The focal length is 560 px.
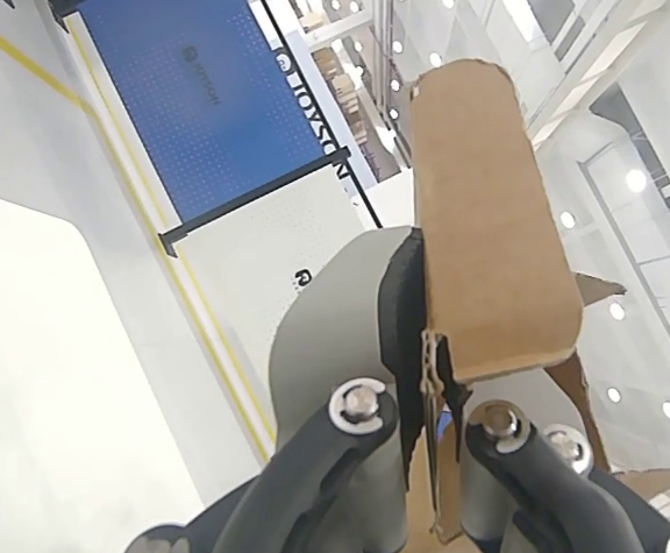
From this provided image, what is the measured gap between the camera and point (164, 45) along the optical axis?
3.415m

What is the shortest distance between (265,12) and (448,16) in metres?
3.127

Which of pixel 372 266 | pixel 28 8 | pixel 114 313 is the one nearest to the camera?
pixel 372 266

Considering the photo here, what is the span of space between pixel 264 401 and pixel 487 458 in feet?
10.685

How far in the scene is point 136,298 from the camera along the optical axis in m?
2.611

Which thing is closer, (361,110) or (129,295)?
(129,295)

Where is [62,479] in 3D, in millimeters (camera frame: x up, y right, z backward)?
(-173, -232, -511)

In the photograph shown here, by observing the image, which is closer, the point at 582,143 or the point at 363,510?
the point at 363,510

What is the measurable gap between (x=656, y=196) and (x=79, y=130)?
506.7 centimetres

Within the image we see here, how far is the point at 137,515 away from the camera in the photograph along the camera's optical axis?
594 mm

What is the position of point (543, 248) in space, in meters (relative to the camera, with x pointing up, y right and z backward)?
(0.005, 0.039, -0.099)

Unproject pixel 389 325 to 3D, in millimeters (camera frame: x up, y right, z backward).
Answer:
(-10, 11, -113)

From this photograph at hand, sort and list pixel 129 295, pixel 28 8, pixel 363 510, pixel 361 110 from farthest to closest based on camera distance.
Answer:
1. pixel 361 110
2. pixel 28 8
3. pixel 129 295
4. pixel 363 510

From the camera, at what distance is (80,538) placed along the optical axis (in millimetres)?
495

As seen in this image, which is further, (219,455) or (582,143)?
(582,143)

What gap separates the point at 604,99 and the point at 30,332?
5.929 m

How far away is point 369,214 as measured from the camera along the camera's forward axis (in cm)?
318.0

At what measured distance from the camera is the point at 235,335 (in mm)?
3273

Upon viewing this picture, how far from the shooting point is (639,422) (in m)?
6.495

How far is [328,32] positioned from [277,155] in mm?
3487

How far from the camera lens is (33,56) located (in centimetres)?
281.9

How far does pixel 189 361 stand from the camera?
2838 millimetres

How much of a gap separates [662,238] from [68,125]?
5.324m
